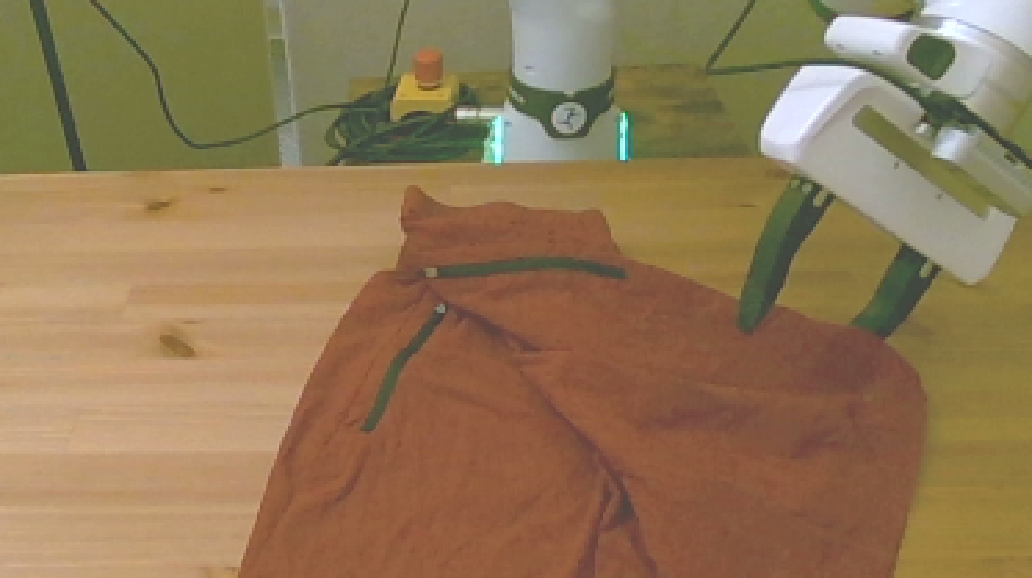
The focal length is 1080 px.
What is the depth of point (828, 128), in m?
0.638
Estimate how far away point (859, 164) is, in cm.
65.3
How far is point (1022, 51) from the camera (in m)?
0.640
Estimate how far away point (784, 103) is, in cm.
65.5
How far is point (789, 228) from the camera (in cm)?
66.4
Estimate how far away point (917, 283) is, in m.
0.704
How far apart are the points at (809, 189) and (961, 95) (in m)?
0.100
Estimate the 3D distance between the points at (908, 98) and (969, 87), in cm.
3.5
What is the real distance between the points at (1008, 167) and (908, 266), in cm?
8.8
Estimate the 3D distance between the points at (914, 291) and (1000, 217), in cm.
7.2
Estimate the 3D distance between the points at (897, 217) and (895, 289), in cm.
5.5
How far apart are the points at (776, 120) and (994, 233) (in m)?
0.181
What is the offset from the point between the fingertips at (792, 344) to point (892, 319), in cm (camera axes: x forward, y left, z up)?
0.5, -6.7, 1.6
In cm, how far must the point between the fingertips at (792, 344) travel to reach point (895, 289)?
7.6
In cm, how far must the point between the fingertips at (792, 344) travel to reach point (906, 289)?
8.2
